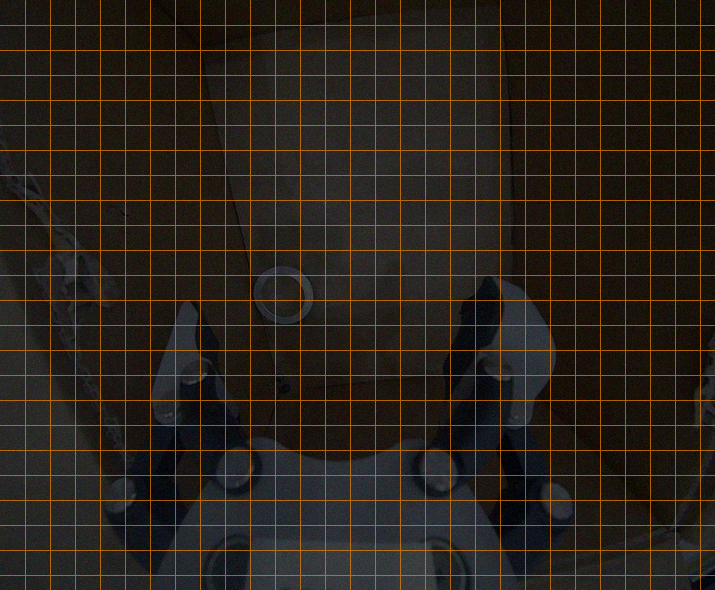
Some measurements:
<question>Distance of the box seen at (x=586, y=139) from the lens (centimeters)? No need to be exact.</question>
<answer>Around 13 centimetres.</answer>
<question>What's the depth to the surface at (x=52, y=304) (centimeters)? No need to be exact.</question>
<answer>Around 7 centimetres.</answer>
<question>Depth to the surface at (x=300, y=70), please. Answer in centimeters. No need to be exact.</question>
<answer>Around 18 centimetres.</answer>
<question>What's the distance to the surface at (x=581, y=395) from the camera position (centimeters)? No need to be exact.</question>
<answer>Around 16 centimetres.</answer>
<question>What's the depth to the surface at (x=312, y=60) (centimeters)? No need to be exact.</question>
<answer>Around 18 centimetres.</answer>
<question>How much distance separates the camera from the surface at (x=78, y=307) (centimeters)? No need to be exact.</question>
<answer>Around 8 centimetres.</answer>
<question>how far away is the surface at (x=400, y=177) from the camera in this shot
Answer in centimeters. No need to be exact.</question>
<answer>Around 20 centimetres.</answer>
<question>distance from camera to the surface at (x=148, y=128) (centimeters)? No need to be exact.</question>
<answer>Around 12 centimetres.</answer>
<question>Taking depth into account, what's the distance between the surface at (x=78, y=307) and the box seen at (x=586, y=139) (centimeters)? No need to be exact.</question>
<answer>Around 23 centimetres.</answer>
